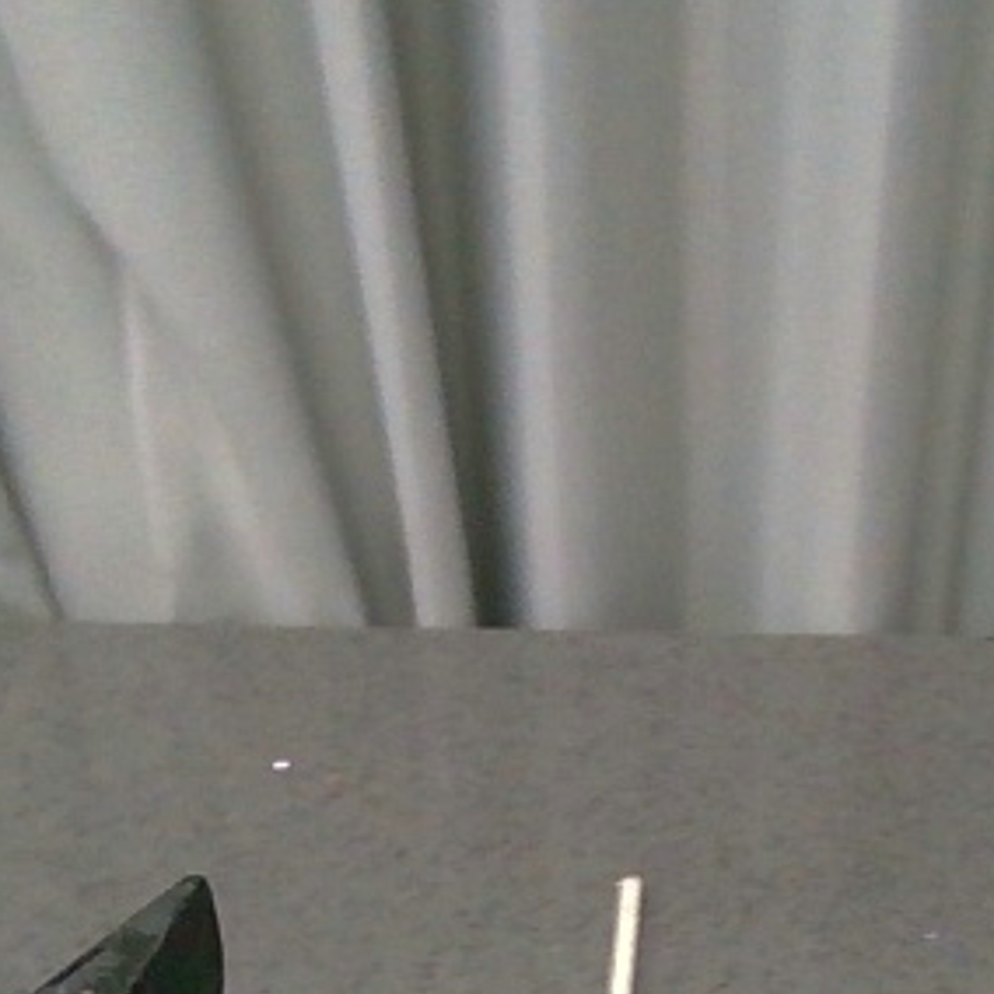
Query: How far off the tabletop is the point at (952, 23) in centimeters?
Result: 27.5 centimeters
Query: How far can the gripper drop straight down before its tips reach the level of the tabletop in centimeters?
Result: 28.7 centimeters
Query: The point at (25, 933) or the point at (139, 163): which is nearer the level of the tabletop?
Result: the point at (25, 933)
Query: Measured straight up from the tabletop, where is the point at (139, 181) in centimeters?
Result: 22.3 centimeters
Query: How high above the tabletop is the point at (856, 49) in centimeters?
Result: 26.7 centimeters
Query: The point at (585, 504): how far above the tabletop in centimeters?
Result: 6.0 centimeters
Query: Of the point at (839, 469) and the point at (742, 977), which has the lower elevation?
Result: the point at (742, 977)
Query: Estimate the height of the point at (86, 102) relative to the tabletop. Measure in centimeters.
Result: 25.4 centimeters
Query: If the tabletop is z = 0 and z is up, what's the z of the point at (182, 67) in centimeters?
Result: 26.4 centimeters
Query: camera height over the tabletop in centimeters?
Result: 35.8 centimeters
